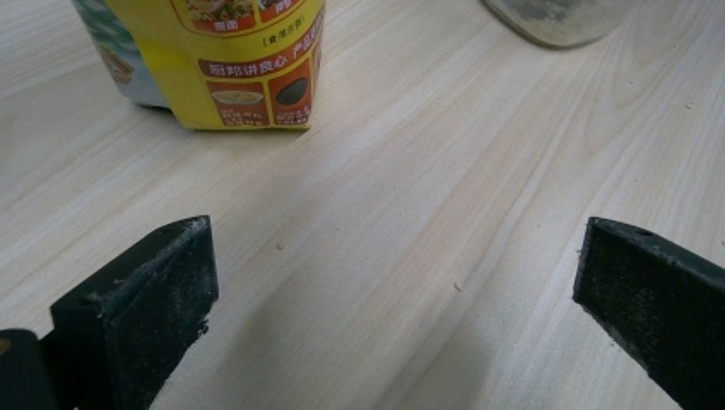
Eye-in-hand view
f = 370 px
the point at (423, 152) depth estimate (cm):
15.3
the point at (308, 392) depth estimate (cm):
10.5
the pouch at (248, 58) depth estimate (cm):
10.3
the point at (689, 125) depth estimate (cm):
17.8
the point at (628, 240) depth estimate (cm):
7.0
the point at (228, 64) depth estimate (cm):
10.3
